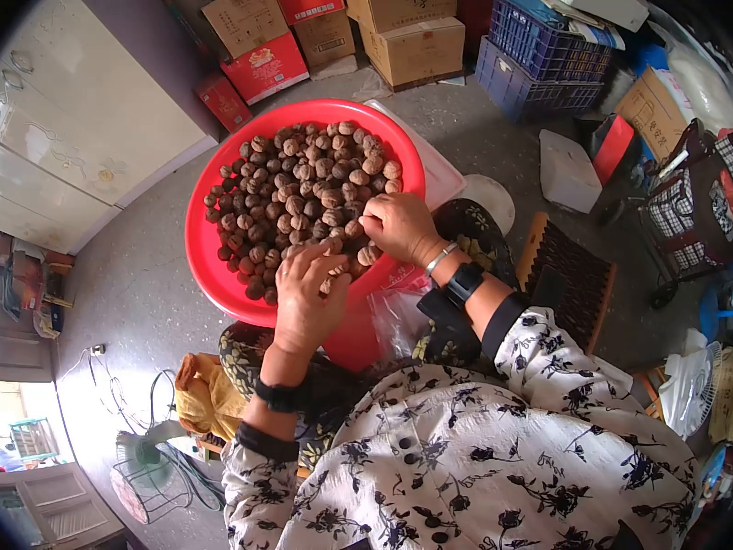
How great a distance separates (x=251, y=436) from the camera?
0.29 metres

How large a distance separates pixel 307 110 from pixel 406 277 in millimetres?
444

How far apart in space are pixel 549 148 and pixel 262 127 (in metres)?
0.97

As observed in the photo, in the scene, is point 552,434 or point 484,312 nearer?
point 552,434

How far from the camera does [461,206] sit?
17.63 inches

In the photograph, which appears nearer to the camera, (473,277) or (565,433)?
(565,433)

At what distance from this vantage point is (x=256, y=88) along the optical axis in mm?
1063

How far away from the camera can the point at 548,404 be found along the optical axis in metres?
0.23

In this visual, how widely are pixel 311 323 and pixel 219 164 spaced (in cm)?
46.5

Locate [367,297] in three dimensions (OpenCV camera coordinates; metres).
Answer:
(0.001, 0.043, 0.539)

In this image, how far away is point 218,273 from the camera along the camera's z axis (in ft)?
1.65

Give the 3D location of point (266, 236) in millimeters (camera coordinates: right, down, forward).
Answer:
(-207, -81, 558)

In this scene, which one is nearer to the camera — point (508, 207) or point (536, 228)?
point (536, 228)

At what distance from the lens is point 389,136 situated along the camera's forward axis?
506mm

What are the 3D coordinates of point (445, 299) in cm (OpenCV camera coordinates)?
(10.6, 3.3, 36.9)

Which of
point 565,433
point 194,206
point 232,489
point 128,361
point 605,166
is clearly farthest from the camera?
point 128,361

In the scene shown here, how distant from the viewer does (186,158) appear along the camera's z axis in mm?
1156

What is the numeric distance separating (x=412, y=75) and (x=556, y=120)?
26.98 inches

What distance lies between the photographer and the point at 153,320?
1045 millimetres

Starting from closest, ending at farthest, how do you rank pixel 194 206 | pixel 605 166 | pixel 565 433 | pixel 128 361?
pixel 565 433, pixel 194 206, pixel 605 166, pixel 128 361

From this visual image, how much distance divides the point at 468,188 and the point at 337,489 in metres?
0.80

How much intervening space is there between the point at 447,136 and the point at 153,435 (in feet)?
5.35

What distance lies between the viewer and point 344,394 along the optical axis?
454 millimetres
